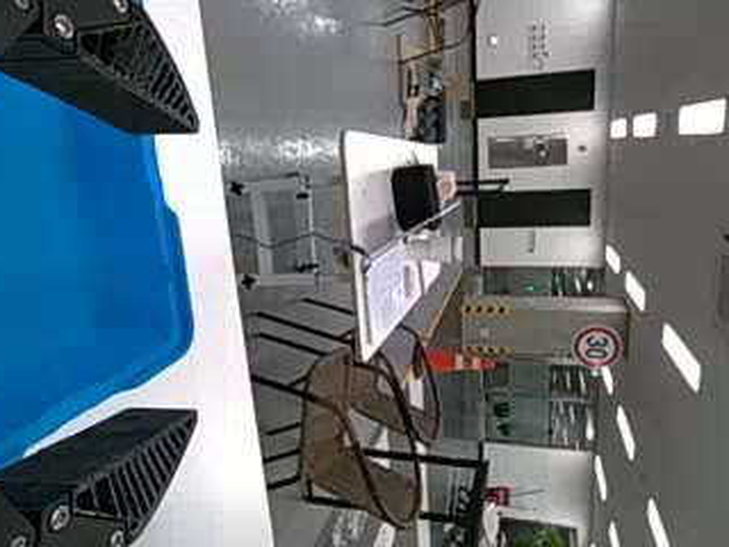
Can you tell me which is farther away, the surface at (577, 381) or the surface at (616, 463)?
Answer:
The surface at (577, 381)
Is it the case that the surface at (431, 434) lies farther from the camera than the surface at (582, 288)? Reply YES or NO.
Answer:
NO
Estimate the real-world distance between the surface at (431, 434) and the surface at (673, 327).
Answer:
4.60 m
Judging by depth only, is the surface at (570, 349) nearer to the viewer than the surface at (673, 327)? Reply YES or NO.
Answer:
NO
The surface at (224, 231) is how far from the camera?
Answer:
0.61 m
Report the point-to-point distance between the surface at (577, 381) and the surface at (570, 349).
Answer:
2.71 m
